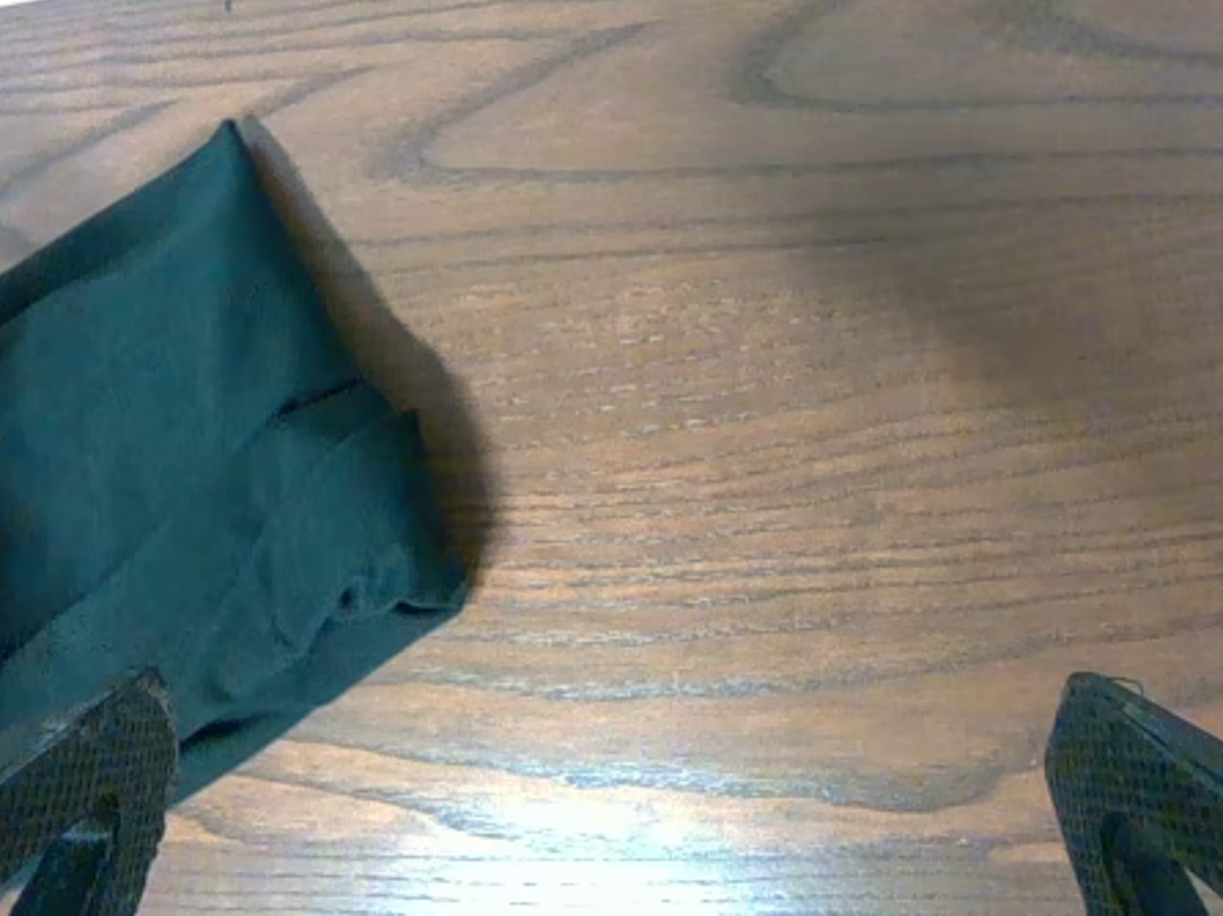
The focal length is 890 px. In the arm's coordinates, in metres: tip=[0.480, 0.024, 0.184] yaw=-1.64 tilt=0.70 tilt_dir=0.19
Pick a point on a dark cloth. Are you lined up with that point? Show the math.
Dark cloth: at (108, 492)
Where the gripper would land, going straight down: (743, 676)
Gap right in the picture ≈ -0.224 m
Gap up in the picture ≈ 0.062 m
Picture right, in the arm's axes = (cos(yaw), sin(yaw)) = (cos(-1.64), sin(-1.64)) = (-0.069, -0.998)
Picture up, in the arm's axes = (-sin(yaw), cos(yaw)) = (0.998, -0.069)
Move = gap right · picture right + gap up · picture up = -0.224 · (-0.069, -0.998) + 0.062 · (0.998, -0.069) = (0.077, 0.219) m
Goal = tip + move = (0.480, 0.024) + (0.077, 0.219) = (0.557, 0.243) m
Distance to move = √(0.077² + 0.219²) = 0.232 m
Lined up (within 0.02 m)? 0.232 ≥ 0.02, so no
